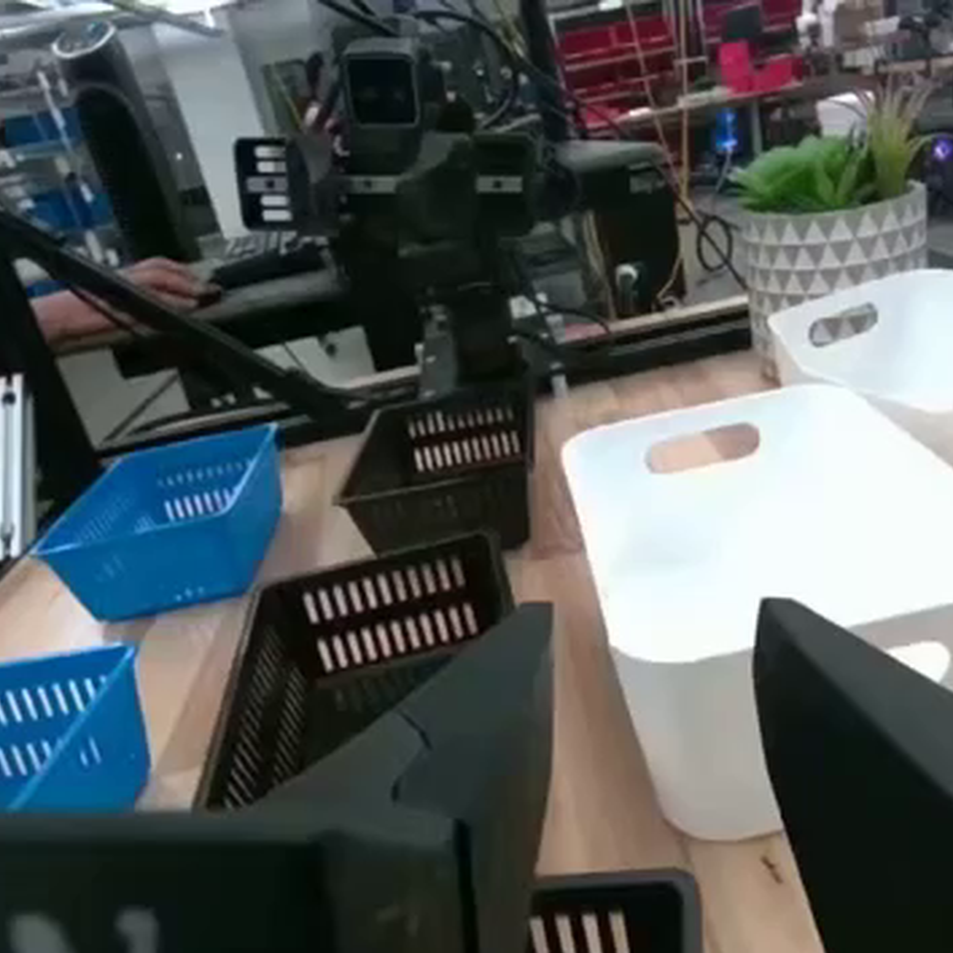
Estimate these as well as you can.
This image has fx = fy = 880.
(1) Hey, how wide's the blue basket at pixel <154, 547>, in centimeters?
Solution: 14.9 centimeters
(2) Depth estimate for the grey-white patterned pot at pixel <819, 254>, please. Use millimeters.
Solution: The grey-white patterned pot at pixel <819, 254> sits about 602 millimeters away.
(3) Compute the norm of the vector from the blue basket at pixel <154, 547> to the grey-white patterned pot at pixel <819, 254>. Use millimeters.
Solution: Just about 469 millimeters.
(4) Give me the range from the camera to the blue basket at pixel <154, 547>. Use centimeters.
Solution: It's roughly 50.8 centimeters from the lens.
